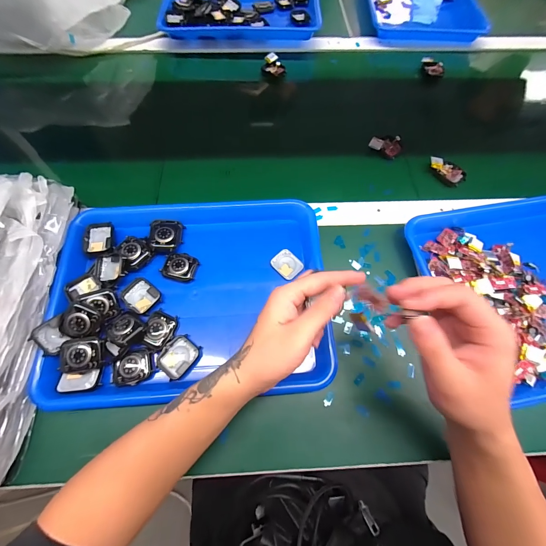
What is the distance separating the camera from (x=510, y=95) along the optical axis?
3.403 ft

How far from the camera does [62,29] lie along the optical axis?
1.576 feet

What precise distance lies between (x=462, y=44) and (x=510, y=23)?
428mm

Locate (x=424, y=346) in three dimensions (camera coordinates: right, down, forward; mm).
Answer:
(112, 55, 201)

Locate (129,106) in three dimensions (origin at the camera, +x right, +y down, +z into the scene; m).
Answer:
(-0.384, -0.444, 0.725)

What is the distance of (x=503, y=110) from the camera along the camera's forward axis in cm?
108.8

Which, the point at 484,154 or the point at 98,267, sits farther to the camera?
the point at 484,154

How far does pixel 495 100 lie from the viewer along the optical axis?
108.6 centimetres

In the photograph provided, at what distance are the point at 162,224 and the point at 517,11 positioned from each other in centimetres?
114.9

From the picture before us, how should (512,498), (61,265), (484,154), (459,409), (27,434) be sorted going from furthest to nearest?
1. (484,154)
2. (61,265)
3. (27,434)
4. (512,498)
5. (459,409)

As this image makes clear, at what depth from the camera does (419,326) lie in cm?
20.1

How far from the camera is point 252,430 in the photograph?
294 mm

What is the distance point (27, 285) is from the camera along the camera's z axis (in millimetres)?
297

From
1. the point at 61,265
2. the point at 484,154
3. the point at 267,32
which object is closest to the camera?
the point at 61,265

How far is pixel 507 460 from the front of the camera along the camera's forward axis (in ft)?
0.707

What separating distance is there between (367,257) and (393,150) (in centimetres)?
21.1

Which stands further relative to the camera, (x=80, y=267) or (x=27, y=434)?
(x=80, y=267)

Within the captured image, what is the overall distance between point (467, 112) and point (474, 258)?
48.28 inches

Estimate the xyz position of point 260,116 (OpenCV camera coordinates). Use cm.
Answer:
(-5.0, -60.6, 105.1)

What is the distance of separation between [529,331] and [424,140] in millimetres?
1395

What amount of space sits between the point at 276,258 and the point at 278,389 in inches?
6.51

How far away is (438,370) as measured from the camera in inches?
7.87

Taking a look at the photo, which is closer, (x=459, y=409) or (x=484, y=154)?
(x=459, y=409)
